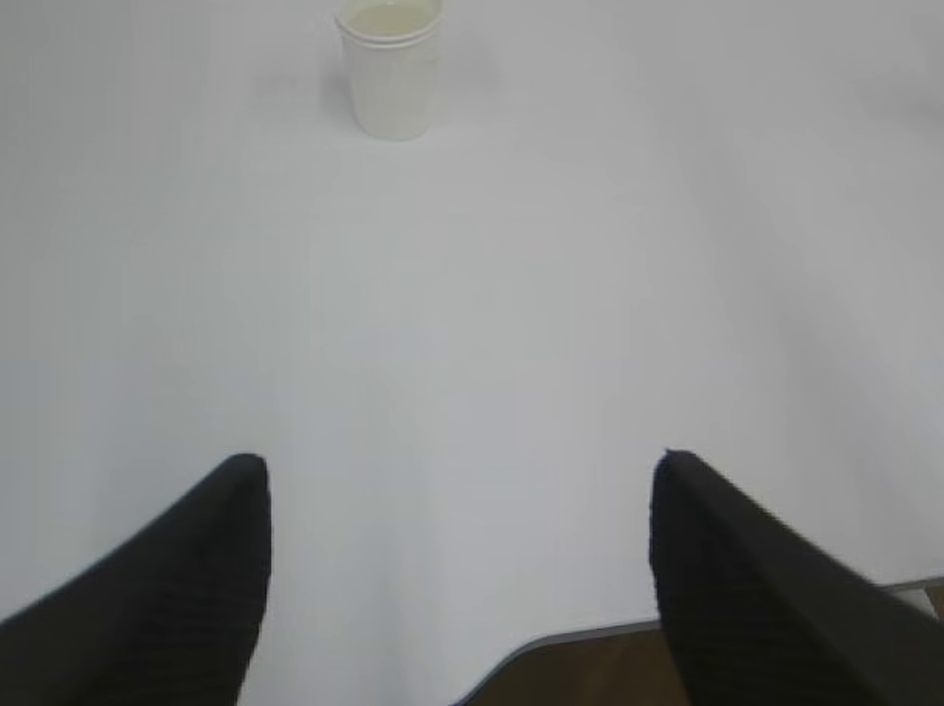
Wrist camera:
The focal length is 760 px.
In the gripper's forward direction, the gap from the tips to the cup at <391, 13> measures 0.433 m.
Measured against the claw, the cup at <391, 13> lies left.
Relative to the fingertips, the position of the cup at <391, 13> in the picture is higher.
